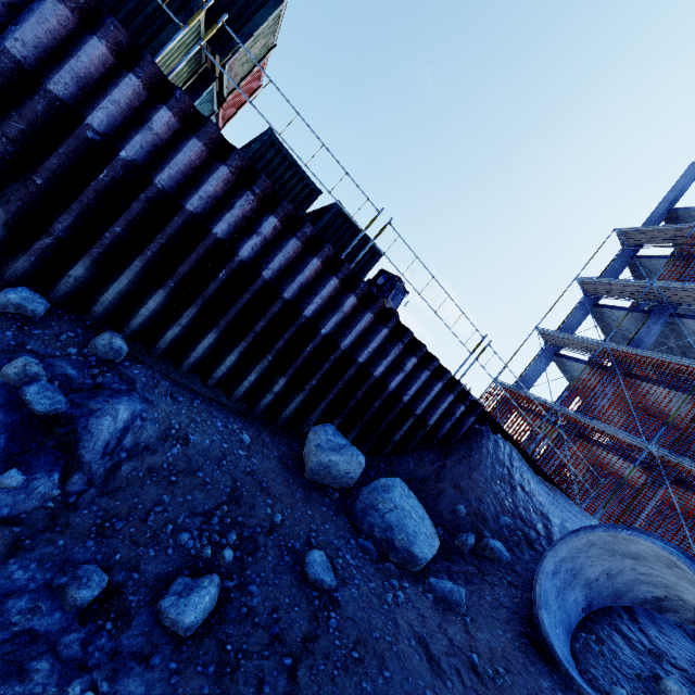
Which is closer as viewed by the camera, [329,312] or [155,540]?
[155,540]

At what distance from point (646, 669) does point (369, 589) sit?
4.22 m

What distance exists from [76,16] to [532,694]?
382 inches

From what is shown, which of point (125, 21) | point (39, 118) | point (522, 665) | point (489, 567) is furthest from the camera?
point (125, 21)

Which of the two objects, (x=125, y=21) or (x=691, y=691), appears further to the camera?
(x=125, y=21)

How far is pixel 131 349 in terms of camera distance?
17.9 feet

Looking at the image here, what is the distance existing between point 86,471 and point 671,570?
7556 millimetres

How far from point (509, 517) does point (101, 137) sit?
32.2 ft

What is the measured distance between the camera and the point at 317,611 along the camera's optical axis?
3.65 metres

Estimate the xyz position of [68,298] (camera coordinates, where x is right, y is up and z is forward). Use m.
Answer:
(-4.09, 0.73, 5.10)

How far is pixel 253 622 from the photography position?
3295mm

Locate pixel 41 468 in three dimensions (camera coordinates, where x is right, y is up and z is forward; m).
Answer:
(-3.03, -1.20, 3.45)

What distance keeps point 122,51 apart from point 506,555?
995cm

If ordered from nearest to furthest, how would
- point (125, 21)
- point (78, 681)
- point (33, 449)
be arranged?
point (78, 681) < point (33, 449) < point (125, 21)

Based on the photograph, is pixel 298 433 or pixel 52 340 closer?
pixel 52 340

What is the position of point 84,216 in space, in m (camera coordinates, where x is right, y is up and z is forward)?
(-3.74, 1.86, 4.93)

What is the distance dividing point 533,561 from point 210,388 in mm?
6764

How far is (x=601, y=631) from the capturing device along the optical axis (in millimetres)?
5312

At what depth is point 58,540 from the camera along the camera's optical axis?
3156 mm

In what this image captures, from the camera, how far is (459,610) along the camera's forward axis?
4.58 meters

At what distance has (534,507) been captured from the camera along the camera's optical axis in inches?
316

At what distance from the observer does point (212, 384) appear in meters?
6.08

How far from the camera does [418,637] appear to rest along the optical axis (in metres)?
3.81
